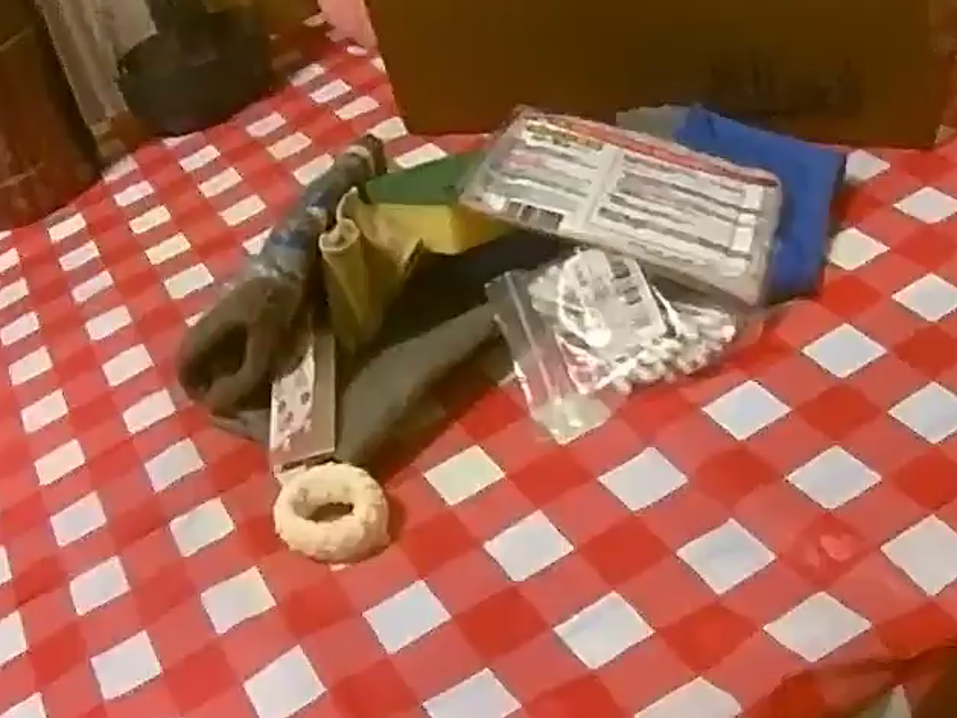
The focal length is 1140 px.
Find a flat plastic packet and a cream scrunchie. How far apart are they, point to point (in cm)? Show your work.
Flat plastic packet: pixel (636, 201), depth: about 51.2 cm
Cream scrunchie: pixel (332, 508), depth: about 47.1 cm
Offset in the image plane: about 19.2 cm
Depth offset = 51.2 - 47.1 = 4.1 cm
Distance = sqrt(offset in the image plane^2 + depth offset^2) = sqrt(19.2^2 + 4.1^2) = 19.6 cm
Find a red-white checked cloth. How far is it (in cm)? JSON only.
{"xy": [624, 589], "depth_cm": 41.8}
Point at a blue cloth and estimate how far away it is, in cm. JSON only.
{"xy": [796, 193], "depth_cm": 54.6}
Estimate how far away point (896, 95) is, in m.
0.565
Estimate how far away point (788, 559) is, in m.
0.411
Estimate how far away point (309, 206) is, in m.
0.501
